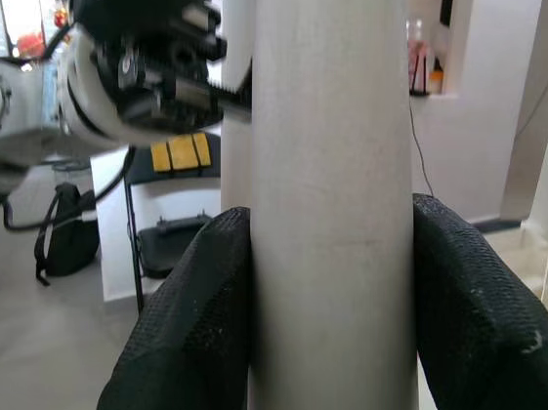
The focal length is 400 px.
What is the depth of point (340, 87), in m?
0.074
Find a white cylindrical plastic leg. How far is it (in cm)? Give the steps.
Position in the image: (333, 347)
Endpoints: (253, 180), (410, 180)
Span in pixels = 410 − 253 = 157 px
True span ≈ 3.1 cm
Distance = focal length × true span ÷ span in pixels = 400 × 3.1 ÷ 157 = 7.9 cm
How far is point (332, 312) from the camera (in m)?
0.072
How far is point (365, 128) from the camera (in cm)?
7.5
